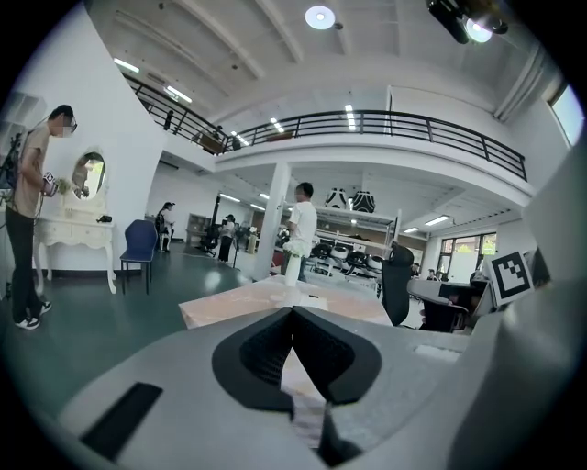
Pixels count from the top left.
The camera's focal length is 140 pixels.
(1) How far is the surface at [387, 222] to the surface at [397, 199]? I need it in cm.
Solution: Approx. 171.0 centimetres
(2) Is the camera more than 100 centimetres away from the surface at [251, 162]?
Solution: Yes
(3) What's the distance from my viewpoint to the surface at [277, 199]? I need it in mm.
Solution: Approx. 2484 millimetres
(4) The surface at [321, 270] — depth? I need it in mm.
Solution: Approx. 5263 millimetres
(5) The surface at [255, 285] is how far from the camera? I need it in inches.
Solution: Approx. 27.6 inches
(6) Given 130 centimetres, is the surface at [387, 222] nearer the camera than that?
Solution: No
